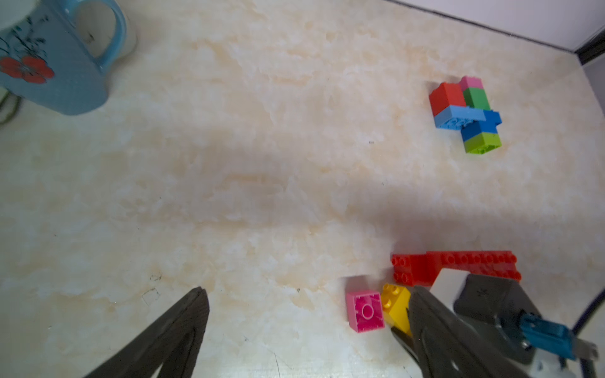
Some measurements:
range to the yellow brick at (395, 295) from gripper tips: 17.5 cm.
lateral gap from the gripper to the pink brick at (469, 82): Right 26.9 cm.
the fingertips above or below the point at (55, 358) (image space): Above.
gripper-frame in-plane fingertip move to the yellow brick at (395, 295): Right 9.7 cm and down 11.6 cm.
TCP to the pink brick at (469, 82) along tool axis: 31.4 cm.
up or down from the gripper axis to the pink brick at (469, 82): Up.
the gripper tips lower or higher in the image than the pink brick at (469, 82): Lower.
